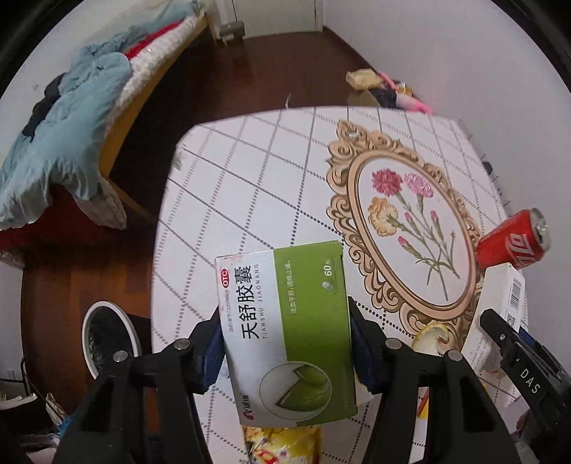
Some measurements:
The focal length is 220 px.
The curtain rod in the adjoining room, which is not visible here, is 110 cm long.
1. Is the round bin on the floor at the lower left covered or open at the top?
Open at the top.
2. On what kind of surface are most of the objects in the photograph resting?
They are resting on a table covered with a pale, checked cloth that bears a floral design.
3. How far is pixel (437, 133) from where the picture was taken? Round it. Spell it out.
thirty-two centimetres
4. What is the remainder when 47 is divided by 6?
The remainder is 5.
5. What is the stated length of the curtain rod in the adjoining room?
The curtain rod is stated to be 110 cm long.
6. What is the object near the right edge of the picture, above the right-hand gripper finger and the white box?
It is a red can lying on its side.
